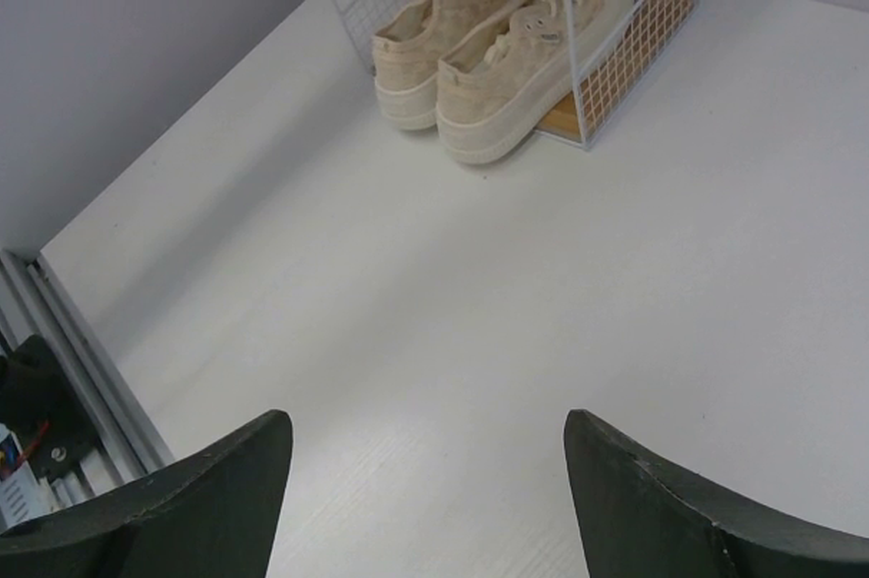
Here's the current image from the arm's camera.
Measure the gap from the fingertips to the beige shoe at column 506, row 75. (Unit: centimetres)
42.6
